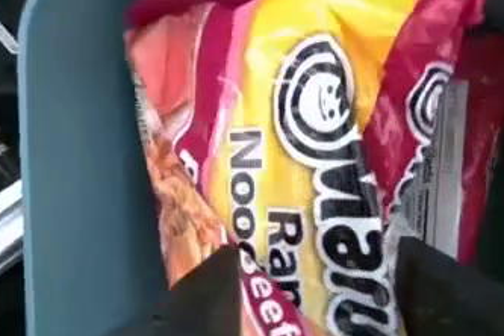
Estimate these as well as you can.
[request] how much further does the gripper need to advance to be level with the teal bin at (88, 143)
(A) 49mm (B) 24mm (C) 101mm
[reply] A
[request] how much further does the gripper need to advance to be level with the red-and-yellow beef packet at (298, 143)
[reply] 10mm
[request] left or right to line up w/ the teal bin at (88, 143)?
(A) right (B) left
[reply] B
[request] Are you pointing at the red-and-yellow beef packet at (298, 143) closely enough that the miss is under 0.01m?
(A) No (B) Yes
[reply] A
